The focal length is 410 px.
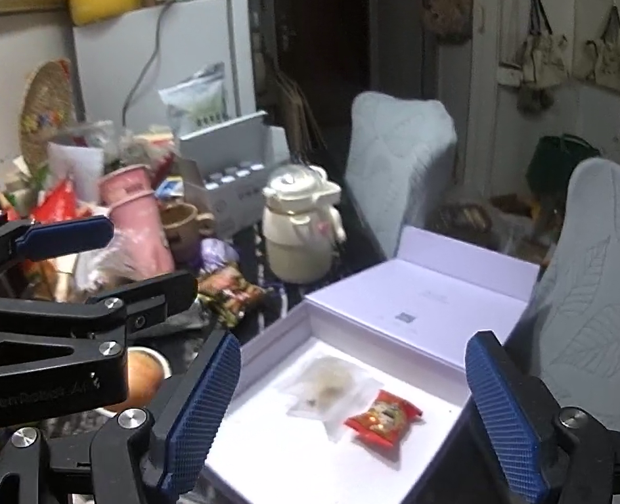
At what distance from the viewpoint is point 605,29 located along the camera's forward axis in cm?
156.1

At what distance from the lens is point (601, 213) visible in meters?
0.44

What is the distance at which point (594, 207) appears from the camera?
0.45 m

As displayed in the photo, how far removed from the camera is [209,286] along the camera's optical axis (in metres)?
0.55

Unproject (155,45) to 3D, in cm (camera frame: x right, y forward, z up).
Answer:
(-42.4, 92.0, 53.5)

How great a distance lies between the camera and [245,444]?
371mm

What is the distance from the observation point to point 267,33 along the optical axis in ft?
11.16

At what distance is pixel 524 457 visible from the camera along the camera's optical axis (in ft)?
0.25

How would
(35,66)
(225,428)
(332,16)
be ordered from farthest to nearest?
(332,16) → (35,66) → (225,428)

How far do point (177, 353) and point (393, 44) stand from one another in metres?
3.44

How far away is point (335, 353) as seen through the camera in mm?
472

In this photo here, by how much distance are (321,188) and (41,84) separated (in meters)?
0.60

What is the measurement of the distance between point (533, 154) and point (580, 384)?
1.83 m

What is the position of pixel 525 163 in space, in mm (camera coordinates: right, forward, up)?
(1179, 1958, 477)

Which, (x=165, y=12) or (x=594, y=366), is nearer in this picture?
(x=594, y=366)

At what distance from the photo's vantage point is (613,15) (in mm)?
1514

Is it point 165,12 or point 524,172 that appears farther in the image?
point 524,172

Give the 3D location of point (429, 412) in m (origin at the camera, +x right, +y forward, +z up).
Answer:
(0.120, 0.383, -0.169)

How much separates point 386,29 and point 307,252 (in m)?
3.42

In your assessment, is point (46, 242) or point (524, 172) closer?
point (46, 242)

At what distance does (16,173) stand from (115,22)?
0.50 m

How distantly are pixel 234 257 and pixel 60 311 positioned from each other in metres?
0.53

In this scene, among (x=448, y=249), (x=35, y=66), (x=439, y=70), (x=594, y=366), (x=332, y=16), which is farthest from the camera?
(x=332, y=16)
